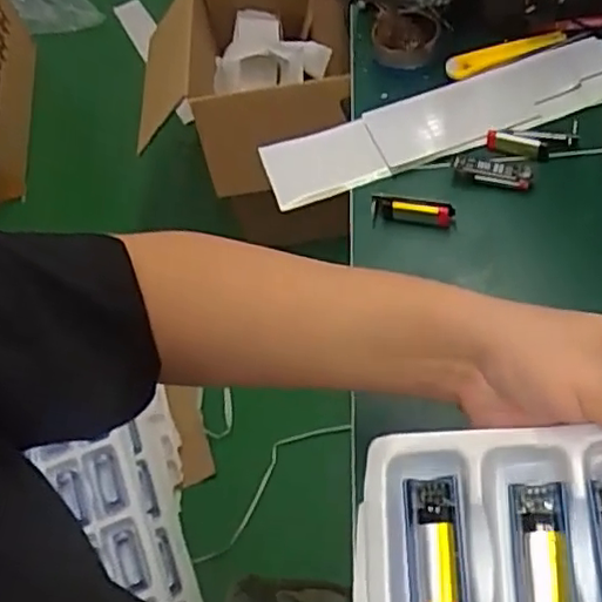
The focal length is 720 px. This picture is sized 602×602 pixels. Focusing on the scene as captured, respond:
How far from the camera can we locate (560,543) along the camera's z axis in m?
0.33

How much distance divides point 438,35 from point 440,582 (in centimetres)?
54.2

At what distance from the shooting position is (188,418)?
4.601 feet

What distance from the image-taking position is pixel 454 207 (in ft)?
1.89

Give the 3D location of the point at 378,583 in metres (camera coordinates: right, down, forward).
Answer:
(0.039, 0.139, 0.354)

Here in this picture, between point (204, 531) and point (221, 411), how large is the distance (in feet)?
0.70

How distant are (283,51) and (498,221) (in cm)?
98.9

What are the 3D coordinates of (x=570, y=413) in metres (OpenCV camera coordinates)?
(0.128, 0.054, 0.326)

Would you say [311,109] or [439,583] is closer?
[439,583]

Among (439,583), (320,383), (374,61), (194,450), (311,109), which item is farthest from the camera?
(194,450)

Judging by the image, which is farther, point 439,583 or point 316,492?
point 316,492

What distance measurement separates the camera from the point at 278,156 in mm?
671

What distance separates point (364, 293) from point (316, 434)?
983 mm

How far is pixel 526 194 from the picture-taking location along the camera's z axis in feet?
1.92

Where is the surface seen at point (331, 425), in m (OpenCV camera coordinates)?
(0.060, 0.229, 1.340)

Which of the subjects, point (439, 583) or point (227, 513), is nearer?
point (439, 583)

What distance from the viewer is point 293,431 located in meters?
1.36

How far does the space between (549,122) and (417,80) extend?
142 millimetres

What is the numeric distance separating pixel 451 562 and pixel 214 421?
1081 millimetres

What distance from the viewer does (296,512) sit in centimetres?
131.1

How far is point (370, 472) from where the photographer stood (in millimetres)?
371

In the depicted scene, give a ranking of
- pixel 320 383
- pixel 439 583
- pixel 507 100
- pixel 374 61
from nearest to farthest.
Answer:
pixel 439 583, pixel 320 383, pixel 507 100, pixel 374 61

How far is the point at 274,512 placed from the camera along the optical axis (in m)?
1.32
